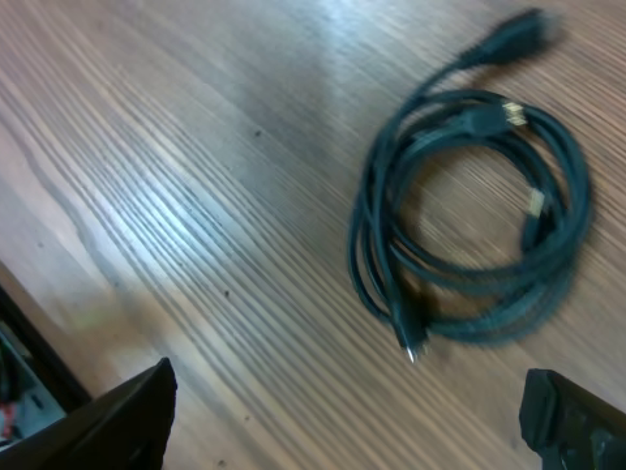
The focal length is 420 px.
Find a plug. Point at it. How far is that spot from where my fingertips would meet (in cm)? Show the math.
Where the fingertips would meet: pixel (353, 389), depth ≈ 9.5 cm
Plug: pixel (522, 37), depth ≈ 21.0 cm
Ahead = object depth − fingertip depth = 21.0 − 9.5 = 11.5 cm
Right of the fingertips ≈ 8.4 cm
Down from the fingertips ≈ -13.3 cm
Straight-line distance = √(ahead² + right² + down²) = √(11.5² + 8.4² + (-13.3)²) = 19.5 cm
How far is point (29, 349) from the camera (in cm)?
35.0
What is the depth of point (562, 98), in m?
0.218
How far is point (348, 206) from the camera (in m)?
0.262
